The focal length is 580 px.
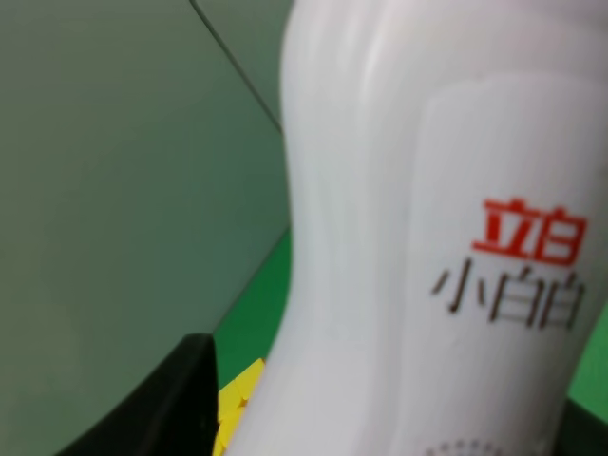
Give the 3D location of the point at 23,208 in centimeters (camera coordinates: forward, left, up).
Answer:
(33.8, 16.2, 1.0)

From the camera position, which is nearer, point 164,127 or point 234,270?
point 164,127

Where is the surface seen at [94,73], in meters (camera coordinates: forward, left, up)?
(0.343, 0.123, 0.089)

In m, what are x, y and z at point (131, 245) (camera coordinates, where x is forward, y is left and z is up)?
(0.389, 0.115, -0.014)

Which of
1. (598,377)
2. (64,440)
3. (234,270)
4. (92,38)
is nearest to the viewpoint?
(598,377)

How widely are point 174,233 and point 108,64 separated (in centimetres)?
12.1

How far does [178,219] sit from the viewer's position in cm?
40.7

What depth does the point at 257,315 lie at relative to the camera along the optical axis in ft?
1.432

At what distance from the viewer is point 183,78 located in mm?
380

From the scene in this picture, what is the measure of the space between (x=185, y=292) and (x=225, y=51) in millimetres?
174

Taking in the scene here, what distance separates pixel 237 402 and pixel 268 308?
0.137 metres

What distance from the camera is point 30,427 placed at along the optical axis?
0.378 m

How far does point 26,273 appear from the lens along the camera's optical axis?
0.350 m

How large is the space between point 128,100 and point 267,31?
4.59 inches

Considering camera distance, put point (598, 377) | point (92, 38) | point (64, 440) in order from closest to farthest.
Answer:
point (598, 377)
point (92, 38)
point (64, 440)

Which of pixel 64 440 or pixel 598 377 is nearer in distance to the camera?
pixel 598 377

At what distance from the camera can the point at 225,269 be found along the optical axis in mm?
448

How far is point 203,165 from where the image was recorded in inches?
16.06

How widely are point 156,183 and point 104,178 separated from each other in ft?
0.115

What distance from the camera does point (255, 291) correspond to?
1.498 ft

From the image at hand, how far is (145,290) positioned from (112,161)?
0.096m

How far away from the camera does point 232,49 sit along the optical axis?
399 millimetres

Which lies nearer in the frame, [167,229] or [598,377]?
[598,377]
